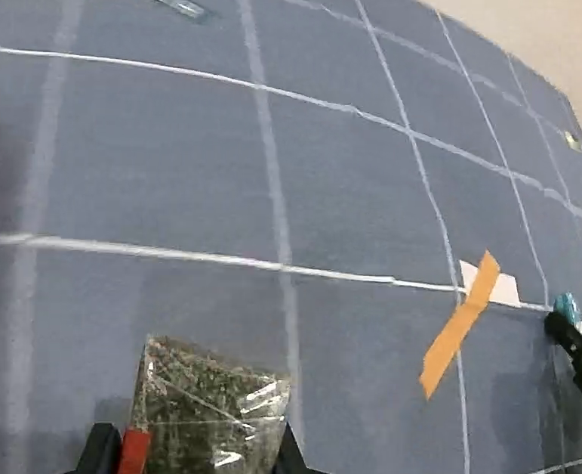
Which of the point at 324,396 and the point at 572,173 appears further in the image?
the point at 572,173

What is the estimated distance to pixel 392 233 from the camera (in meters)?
0.277

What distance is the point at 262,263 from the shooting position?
0.746ft

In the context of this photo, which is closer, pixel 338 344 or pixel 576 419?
pixel 338 344

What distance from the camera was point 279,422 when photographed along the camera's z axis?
9.6 centimetres

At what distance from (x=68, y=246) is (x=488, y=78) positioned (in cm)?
45.3

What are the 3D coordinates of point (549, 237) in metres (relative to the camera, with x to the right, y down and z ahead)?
(0.238, -0.009, 0.379)

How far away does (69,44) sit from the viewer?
23.8cm

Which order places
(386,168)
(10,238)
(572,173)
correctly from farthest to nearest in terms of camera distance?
(572,173) → (386,168) → (10,238)

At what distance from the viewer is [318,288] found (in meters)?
0.236

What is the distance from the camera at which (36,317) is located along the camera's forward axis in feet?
0.551

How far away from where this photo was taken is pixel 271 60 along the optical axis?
0.301 meters

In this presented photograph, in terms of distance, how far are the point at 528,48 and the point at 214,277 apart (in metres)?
0.583

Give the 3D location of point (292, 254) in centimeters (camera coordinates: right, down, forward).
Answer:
(0.1, 0.9, 23.8)

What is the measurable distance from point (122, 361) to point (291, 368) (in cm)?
7.8

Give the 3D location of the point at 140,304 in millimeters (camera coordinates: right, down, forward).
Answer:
(-65, 28, 191)

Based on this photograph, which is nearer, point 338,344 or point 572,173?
point 338,344

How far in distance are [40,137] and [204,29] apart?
0.142 m

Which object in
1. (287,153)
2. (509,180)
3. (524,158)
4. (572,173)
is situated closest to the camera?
(287,153)

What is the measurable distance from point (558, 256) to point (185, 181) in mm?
333

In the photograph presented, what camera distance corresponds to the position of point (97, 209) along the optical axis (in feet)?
0.659

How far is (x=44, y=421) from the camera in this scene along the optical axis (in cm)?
15.2

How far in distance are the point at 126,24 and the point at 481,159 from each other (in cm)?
28.9
